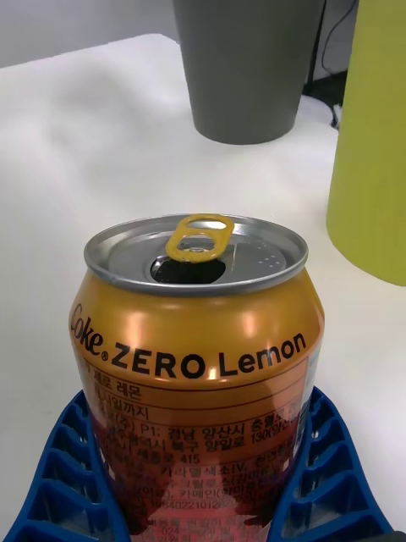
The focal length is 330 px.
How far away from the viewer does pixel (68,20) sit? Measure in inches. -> ~47.6 in
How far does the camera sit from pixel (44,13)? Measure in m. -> ~1.163 m
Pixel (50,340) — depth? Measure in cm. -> ~28.7 cm
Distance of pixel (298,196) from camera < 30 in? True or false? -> true
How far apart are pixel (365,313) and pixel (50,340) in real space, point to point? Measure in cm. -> ~27.4 cm
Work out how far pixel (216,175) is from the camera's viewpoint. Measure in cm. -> ~44.1 cm
